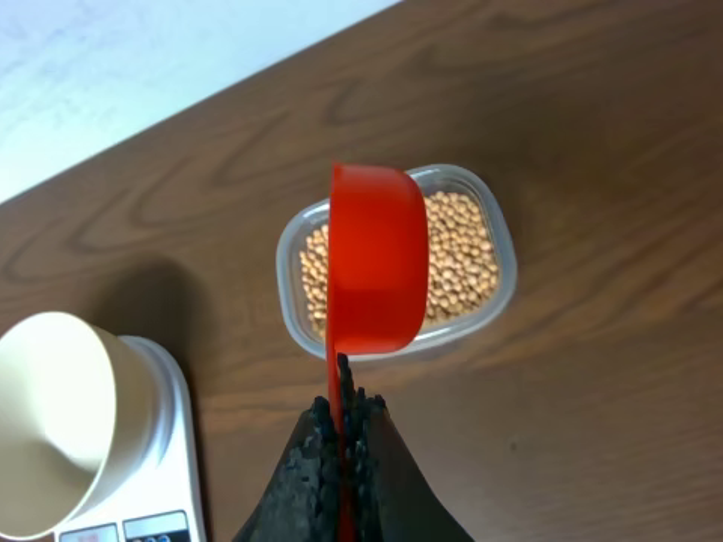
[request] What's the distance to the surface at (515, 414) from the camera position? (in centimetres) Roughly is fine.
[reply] 35 centimetres
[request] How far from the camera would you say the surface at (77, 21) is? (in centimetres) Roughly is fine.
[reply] 40 centimetres
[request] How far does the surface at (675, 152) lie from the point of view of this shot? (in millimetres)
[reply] 364 millimetres
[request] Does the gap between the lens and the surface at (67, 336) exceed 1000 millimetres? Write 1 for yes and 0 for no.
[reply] 0
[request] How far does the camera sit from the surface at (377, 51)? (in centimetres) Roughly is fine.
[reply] 47 centimetres
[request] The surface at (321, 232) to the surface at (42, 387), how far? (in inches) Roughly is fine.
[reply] 12 inches
